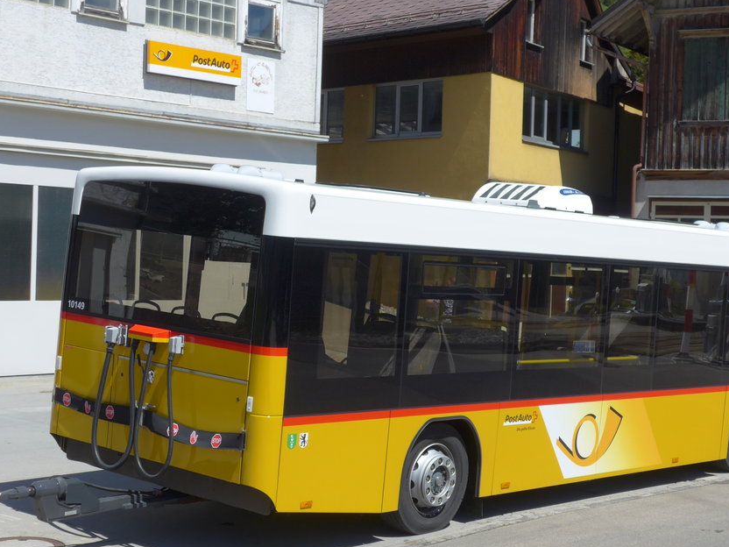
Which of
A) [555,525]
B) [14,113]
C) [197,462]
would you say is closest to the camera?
[197,462]

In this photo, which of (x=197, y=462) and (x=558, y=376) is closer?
(x=197, y=462)

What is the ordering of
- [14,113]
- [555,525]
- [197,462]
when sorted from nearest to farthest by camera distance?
[197,462] → [555,525] → [14,113]

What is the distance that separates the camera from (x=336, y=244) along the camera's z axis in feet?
26.4

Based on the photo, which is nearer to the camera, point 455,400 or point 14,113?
point 455,400

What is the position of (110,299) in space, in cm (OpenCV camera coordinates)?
(-184, 19, 872)

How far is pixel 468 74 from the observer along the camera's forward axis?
26.9 meters

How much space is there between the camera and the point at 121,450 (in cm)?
841

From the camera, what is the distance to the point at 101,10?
18.7m

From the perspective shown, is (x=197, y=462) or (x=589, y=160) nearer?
(x=197, y=462)

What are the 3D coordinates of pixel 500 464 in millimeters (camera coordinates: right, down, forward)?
(1092, 1528, 9505)

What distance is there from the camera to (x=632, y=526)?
9603 millimetres

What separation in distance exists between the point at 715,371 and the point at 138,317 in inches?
248

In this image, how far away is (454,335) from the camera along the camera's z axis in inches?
357

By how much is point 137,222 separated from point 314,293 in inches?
61.8

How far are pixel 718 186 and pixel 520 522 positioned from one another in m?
19.6

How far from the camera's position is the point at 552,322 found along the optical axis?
10.0 metres

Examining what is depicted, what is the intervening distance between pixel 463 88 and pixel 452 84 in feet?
1.18

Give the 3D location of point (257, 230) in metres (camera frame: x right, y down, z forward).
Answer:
(-0.69, -0.28, 7.76)

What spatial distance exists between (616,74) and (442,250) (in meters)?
23.8

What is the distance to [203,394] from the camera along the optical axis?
7.88 m

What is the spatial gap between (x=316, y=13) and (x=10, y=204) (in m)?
7.20

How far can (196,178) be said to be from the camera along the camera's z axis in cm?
814
